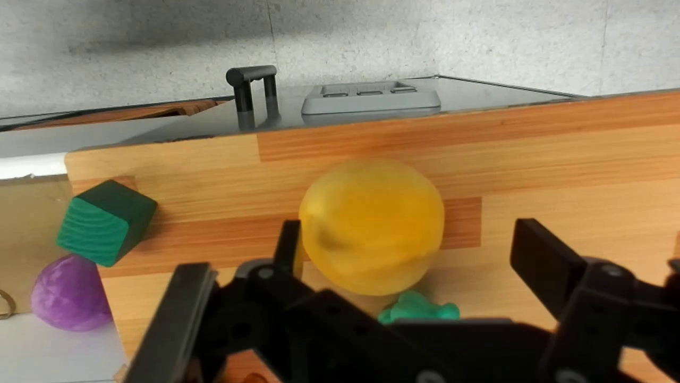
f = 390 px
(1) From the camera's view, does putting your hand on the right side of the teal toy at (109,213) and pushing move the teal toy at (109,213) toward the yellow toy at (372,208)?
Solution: no
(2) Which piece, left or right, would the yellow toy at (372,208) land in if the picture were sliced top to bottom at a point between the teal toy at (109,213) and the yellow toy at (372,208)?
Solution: right
